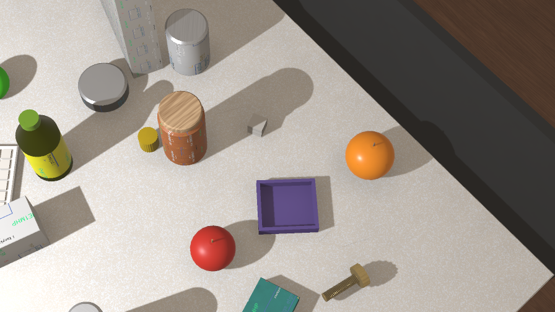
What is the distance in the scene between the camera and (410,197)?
1.298 m

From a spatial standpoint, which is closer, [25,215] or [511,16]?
[25,215]

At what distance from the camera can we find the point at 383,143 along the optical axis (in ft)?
4.122

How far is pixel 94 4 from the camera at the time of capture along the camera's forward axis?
4.685 feet

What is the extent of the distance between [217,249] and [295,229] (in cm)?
14.3

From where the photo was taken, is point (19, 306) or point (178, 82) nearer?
point (19, 306)

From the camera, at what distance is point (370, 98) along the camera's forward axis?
1.374 metres

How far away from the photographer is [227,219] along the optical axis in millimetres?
1266

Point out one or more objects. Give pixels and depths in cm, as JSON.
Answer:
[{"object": "jar", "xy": [183, 127], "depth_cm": 117.7}, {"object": "can", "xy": [103, 87], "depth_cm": 131.7}, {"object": "cube", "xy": [257, 125], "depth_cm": 131.1}]

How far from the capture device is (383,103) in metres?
1.465

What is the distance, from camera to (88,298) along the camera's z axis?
1.200 m

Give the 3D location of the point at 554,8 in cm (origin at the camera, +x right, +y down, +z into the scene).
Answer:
(85.9, -45.6, 235.7)

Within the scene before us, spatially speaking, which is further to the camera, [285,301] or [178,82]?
[178,82]

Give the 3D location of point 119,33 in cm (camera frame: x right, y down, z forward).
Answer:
(-27.1, -20.9, 130.0)

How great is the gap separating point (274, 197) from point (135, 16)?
1.228 ft

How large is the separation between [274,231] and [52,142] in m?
0.378

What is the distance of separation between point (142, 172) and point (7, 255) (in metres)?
0.255

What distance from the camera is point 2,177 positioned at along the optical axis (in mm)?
1259
